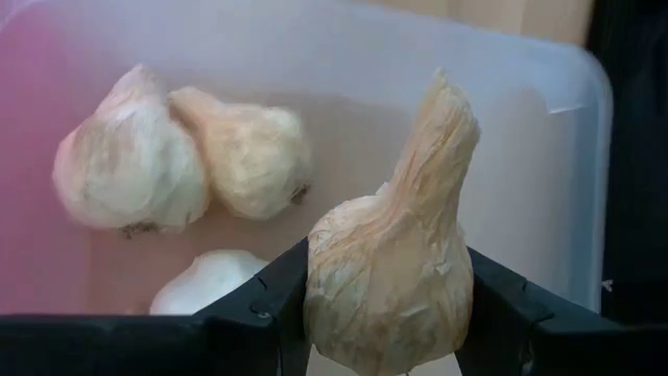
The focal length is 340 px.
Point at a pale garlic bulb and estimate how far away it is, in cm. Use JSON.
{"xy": [130, 183], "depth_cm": 9.8}
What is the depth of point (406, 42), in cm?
17.3
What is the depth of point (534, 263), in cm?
20.0
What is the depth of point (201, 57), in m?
0.15
